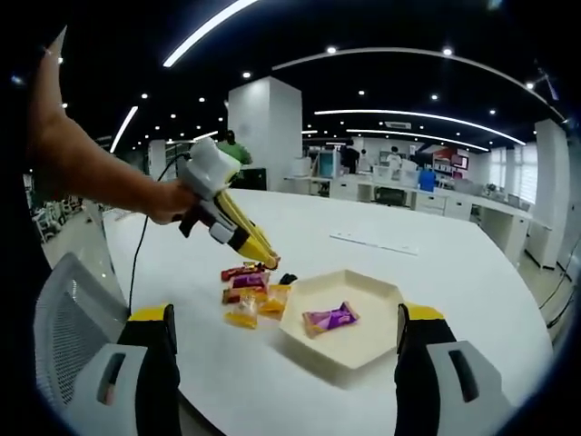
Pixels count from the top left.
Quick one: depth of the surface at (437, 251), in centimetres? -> Roughly 47.6 centimetres
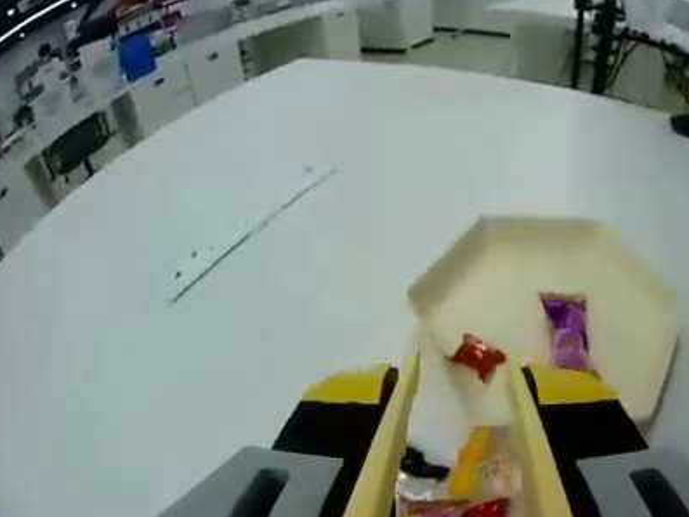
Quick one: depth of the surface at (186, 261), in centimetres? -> Roughly 42.1 centimetres
